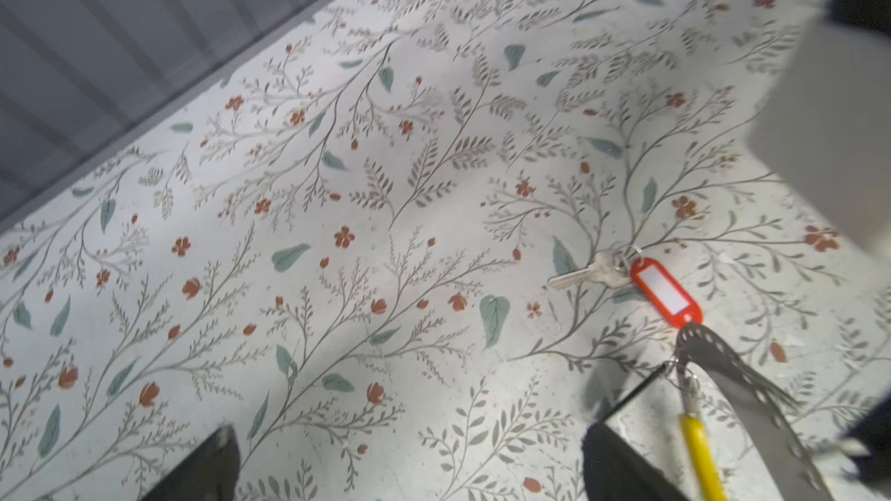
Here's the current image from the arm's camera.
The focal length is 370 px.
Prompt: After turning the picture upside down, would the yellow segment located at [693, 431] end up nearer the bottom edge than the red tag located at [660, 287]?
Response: No

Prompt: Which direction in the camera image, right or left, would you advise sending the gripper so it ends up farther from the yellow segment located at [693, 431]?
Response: Left

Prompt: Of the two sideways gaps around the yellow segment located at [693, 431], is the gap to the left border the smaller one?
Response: No

